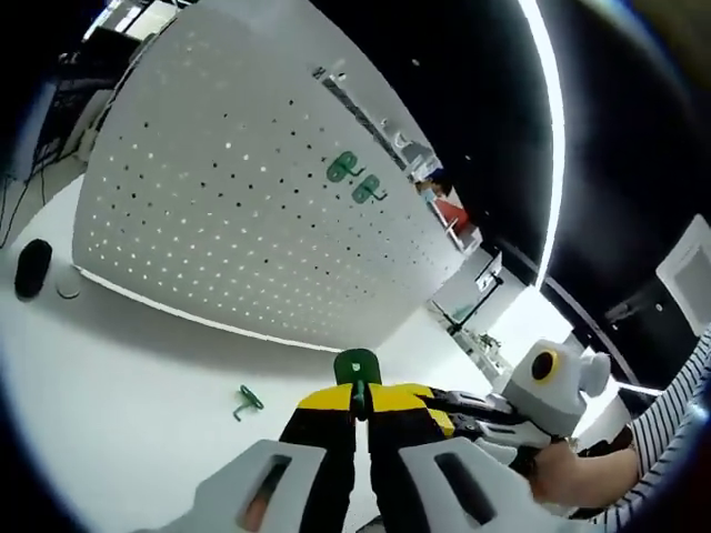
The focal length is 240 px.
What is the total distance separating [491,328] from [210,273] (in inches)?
208.60

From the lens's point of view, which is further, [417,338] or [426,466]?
[417,338]

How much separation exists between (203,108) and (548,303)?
584.4cm

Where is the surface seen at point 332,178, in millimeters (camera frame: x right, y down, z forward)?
(-32, -121, 278)

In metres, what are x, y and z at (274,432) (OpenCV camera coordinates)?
(-0.116, 0.221, 0.259)

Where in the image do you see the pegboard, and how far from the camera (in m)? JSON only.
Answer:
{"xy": [222, 199], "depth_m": 0.229}

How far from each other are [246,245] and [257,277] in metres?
0.055

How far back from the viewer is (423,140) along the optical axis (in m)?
3.036

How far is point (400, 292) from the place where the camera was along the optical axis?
0.511 meters

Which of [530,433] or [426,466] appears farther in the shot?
[530,433]

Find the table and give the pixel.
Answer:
[132,368]

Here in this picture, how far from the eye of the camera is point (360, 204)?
0.323 m

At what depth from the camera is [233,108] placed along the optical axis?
17.1cm

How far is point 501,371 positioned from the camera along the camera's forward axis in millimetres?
2775

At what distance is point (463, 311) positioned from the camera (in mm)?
2084

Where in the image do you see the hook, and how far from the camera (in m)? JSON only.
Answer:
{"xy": [358, 370], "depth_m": 0.115}

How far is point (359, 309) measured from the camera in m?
0.479

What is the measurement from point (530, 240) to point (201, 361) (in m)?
4.546

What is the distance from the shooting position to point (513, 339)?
4.071 meters

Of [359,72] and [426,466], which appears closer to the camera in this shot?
[426,466]
